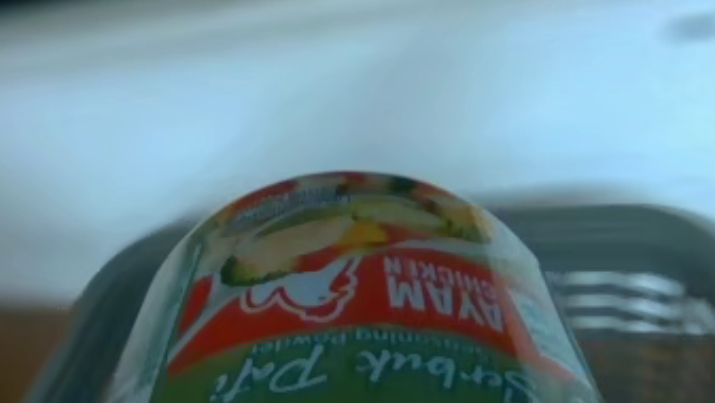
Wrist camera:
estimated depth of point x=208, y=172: 0.638 metres
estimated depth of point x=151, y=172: 0.664 metres
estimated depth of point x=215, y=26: 0.498 metres
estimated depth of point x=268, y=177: 0.615 metres
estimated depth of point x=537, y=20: 0.419 metres
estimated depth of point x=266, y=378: 0.065 metres
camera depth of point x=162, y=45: 0.528 metres
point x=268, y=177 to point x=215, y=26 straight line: 0.157 metres
